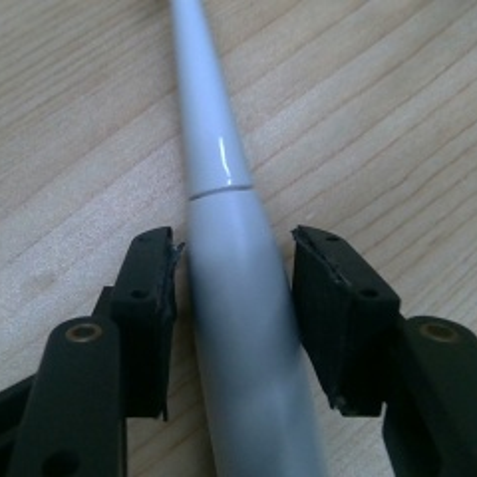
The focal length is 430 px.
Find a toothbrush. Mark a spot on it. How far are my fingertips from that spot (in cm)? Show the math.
Where the fingertips would meet: pixel (228, 263), depth ≈ 11.2 cm
Toothbrush: pixel (245, 318), depth ≈ 8.3 cm
Forward = object depth − fingertip depth = 8.3 − 11.2 = -2.9 cm
Right of the fingertips ≈ 0.1 cm
Down from the fingertips ≈ 0.9 cm
Straight-line distance = √(forward² + right² + down²) = √((-2.9)² + 0.1² + 0.9²) = 3.0 cm
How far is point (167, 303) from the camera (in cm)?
8.1
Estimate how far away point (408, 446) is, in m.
0.065
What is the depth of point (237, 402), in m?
0.082
